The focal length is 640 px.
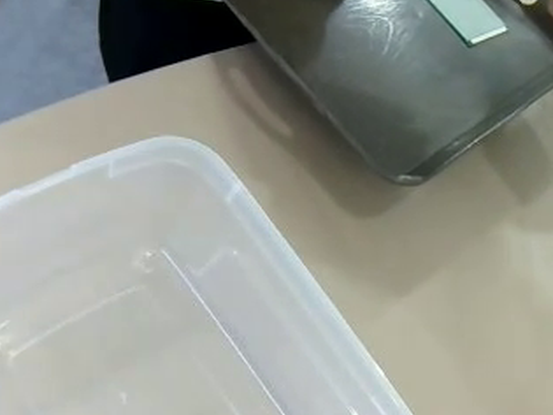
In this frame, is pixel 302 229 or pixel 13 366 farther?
pixel 302 229

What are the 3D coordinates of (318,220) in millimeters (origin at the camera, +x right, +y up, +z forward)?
(41, -13, 623)

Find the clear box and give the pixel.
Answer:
(55, 194)

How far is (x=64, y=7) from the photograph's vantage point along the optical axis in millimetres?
1554

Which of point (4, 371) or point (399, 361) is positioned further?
point (399, 361)

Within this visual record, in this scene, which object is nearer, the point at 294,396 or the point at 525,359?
the point at 294,396

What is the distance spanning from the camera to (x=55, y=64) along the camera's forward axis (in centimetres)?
145.1

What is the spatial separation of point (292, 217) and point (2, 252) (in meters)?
0.30

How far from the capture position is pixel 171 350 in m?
0.46

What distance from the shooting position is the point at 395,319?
60.3cm

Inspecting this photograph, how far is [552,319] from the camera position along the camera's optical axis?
740 mm

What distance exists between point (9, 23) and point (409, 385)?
4.357 ft

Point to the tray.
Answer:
[353, 62]

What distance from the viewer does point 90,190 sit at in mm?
393

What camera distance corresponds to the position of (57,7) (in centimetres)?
154.6

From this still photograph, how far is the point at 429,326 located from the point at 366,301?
0.260ft

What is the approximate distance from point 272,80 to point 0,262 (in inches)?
15.46

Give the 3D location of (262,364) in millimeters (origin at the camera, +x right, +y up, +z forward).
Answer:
(-12, -119, 478)

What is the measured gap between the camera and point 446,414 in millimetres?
566
